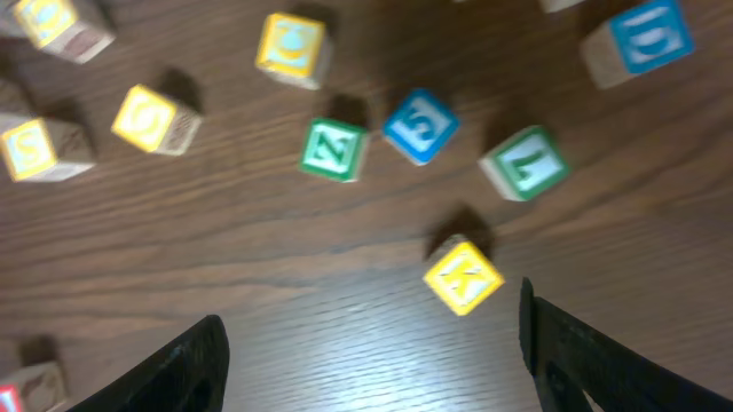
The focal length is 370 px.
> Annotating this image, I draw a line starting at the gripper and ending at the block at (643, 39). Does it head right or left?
Right
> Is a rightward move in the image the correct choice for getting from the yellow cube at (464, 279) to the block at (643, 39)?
Yes
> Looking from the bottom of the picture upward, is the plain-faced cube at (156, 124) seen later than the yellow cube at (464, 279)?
Yes
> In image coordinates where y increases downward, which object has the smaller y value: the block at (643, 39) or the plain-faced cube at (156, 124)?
The block
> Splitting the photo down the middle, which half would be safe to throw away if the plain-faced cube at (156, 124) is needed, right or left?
Right
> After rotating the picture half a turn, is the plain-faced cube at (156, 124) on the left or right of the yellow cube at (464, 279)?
Right
